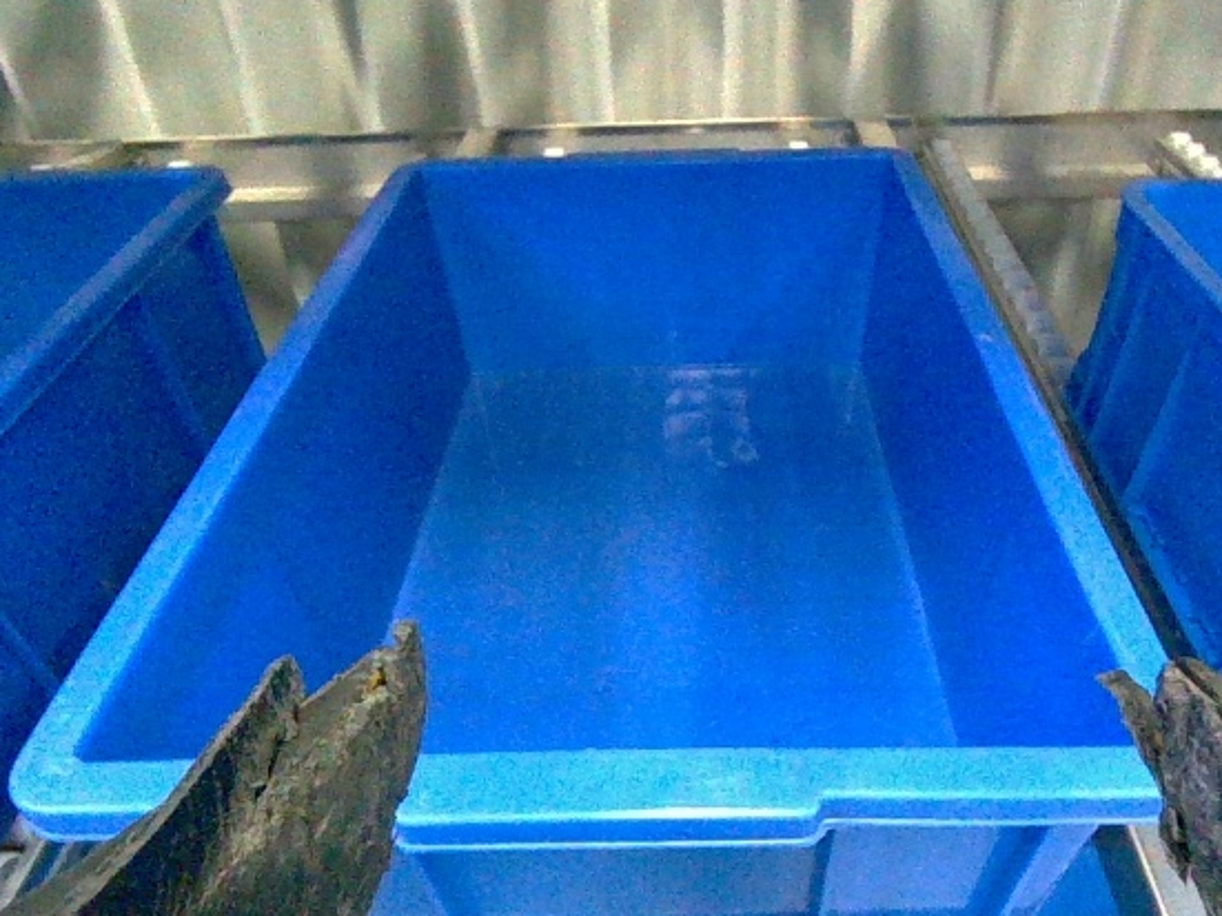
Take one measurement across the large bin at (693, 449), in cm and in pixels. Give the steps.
Physical span ≈ 35.4 cm
Edges: (147, 557), (1114, 557)
Apparent span = 1114 - 147 = 967 px
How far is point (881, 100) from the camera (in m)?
1.026
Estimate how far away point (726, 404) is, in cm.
69.2
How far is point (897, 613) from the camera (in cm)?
52.6
